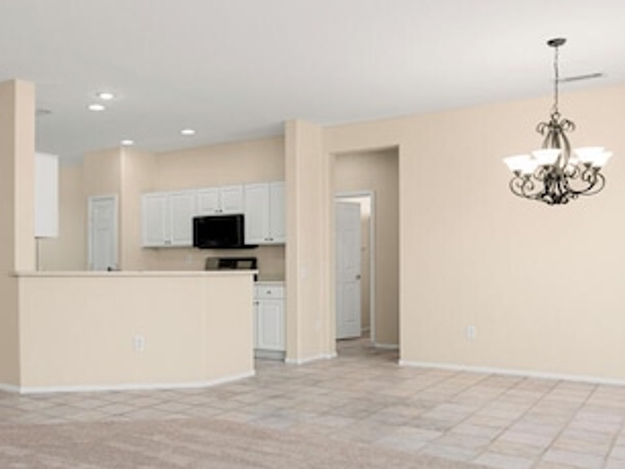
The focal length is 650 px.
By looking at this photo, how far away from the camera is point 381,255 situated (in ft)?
28.5

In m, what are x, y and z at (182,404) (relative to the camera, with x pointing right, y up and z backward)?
(-0.98, -1.27, -4.71)

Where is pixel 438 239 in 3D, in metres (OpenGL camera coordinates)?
(1.24, -0.07, -6.88)

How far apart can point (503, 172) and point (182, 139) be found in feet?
12.4

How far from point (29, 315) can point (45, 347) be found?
0.30 metres

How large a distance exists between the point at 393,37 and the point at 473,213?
2.56m

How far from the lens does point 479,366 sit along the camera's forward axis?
261 inches

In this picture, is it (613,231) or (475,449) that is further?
(613,231)

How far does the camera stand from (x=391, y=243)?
341 inches

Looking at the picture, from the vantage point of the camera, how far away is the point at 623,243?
6052 millimetres

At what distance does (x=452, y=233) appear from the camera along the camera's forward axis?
6805mm

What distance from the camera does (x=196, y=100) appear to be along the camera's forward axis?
20.1 feet

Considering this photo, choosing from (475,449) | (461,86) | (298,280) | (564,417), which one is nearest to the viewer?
(475,449)

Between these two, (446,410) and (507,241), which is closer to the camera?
(446,410)

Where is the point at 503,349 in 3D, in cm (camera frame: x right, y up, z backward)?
(178, -111, -652)

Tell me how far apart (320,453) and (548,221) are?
373 centimetres

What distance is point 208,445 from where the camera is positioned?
362 centimetres

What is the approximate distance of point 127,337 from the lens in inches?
208

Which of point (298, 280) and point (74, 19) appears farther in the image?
point (298, 280)

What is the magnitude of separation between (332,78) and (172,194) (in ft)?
11.7

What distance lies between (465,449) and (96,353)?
300 cm

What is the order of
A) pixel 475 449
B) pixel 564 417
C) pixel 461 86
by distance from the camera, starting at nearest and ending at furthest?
pixel 475 449 → pixel 564 417 → pixel 461 86

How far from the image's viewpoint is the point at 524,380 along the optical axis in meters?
6.19
